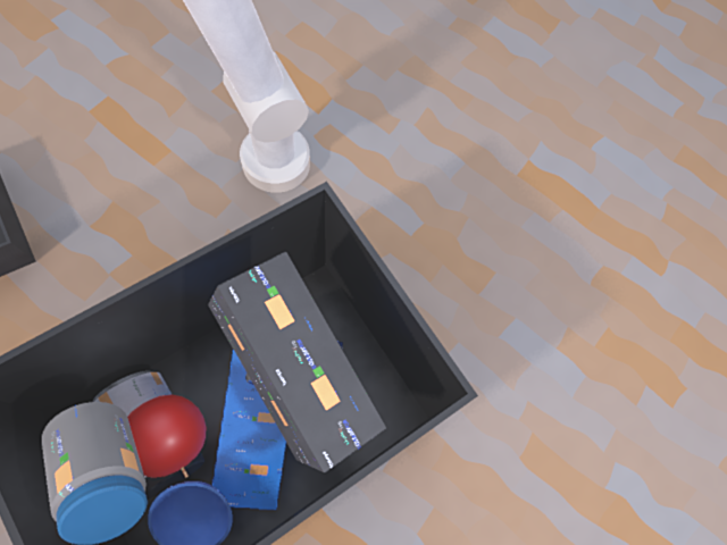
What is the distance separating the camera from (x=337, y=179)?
834 mm

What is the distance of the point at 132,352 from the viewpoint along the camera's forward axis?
2.138 feet

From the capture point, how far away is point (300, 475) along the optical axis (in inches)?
27.16

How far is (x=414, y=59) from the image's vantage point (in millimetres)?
919

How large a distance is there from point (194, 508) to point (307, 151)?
1.558 ft

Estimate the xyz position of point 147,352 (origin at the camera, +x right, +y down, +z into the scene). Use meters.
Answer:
(-0.253, 0.093, 0.677)

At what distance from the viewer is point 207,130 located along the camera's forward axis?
850mm

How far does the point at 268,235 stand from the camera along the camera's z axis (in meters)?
0.598

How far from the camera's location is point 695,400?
0.752m

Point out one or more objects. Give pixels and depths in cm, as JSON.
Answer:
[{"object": "box", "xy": [295, 363], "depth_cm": 49.4}, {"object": "bowl", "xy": [190, 516], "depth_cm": 60.3}, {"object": "jar", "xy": [93, 474], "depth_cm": 45.8}]

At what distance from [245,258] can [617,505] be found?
546mm

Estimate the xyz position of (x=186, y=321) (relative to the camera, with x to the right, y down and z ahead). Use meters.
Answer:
(-0.204, 0.057, 0.668)

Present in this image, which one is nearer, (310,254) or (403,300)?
(403,300)

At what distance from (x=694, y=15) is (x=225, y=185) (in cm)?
87.4

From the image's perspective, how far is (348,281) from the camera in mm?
711

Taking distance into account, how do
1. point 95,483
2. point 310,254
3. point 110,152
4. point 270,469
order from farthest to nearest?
point 110,152 > point 310,254 > point 270,469 > point 95,483

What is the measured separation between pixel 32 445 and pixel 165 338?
166mm

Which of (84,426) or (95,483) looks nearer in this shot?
(95,483)
